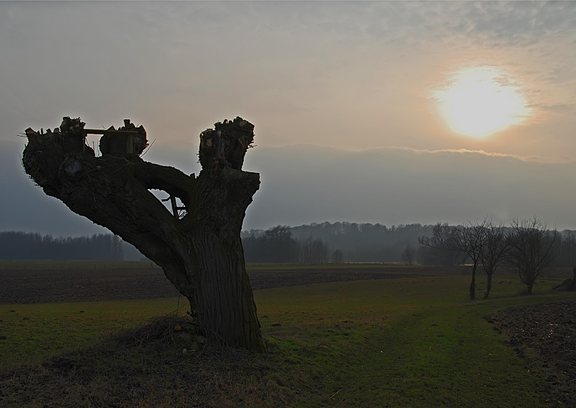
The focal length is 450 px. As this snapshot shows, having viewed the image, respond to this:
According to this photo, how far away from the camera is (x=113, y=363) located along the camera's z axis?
9.66 m

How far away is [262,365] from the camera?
1090cm

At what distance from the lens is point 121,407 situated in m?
7.53

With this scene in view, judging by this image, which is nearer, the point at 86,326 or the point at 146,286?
the point at 86,326

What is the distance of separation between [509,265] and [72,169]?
169 feet

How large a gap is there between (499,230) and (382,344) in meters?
34.8

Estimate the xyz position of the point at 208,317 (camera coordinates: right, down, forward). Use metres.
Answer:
(-2.10, 2.99, 11.78)

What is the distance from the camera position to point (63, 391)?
26.1 feet

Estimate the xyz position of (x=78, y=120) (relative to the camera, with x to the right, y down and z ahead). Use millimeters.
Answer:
(-5676, -2266, 12117)

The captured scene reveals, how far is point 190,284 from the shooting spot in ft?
40.3

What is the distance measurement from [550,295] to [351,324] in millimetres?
24840

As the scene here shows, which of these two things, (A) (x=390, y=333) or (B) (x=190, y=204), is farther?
(A) (x=390, y=333)

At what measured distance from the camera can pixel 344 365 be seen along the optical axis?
12500mm

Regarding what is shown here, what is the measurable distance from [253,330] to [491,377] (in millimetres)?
6297

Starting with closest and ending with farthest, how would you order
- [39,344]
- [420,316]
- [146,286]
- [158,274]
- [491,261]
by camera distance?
[39,344], [420,316], [491,261], [146,286], [158,274]

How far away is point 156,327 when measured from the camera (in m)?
11.9

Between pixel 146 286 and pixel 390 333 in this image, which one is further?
pixel 146 286

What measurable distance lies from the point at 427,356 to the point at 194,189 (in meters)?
8.55

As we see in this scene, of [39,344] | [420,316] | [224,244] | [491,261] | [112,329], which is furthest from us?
[491,261]

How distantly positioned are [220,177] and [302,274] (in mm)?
68721

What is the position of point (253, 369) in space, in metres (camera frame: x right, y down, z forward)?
(-0.81, 3.88, 10.54)

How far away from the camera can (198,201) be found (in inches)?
473

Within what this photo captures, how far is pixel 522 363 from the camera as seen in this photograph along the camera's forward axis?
1320 centimetres
